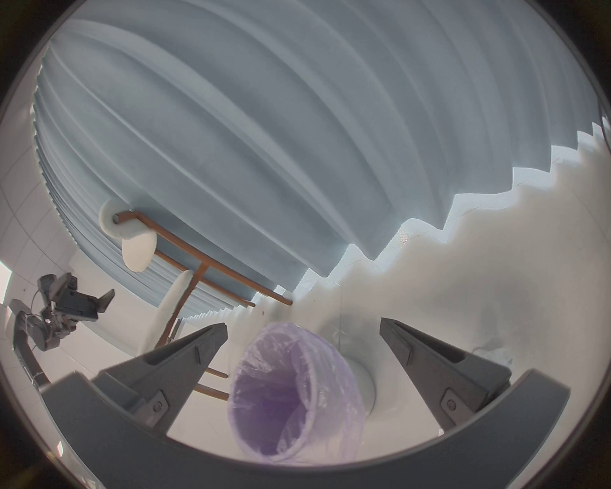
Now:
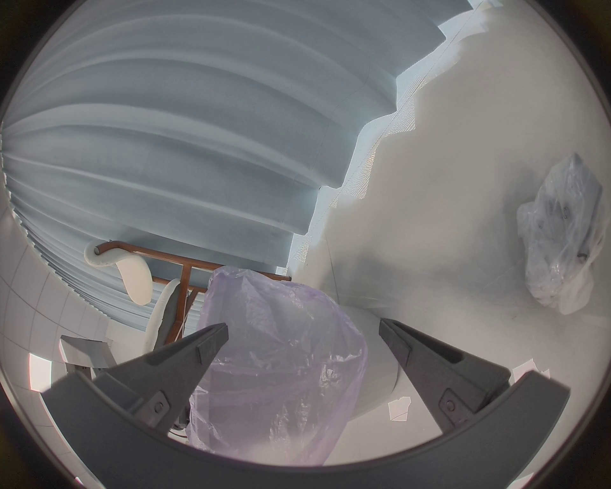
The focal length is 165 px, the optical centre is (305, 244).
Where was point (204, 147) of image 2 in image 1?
[273, 171]
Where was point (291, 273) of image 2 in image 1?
[293, 298]
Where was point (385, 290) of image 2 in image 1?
[380, 355]
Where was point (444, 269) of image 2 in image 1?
hidden
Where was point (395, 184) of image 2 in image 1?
[414, 285]
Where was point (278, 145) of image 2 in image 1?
[346, 213]
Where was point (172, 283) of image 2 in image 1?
[186, 275]
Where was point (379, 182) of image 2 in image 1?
[403, 273]
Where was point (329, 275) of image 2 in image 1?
[336, 322]
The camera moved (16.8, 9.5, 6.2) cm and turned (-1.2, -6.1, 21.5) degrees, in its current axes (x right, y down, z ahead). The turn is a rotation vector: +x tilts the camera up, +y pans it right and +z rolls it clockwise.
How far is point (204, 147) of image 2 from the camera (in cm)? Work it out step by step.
Match in image 1: (273, 171)
Lens distortion: too large to triangulate
Depth ≈ 37.5 cm
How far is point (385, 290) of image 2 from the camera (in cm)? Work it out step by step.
Match in image 1: (380, 355)
Lens distortion: too large to triangulate
Depth ≈ 25.0 cm
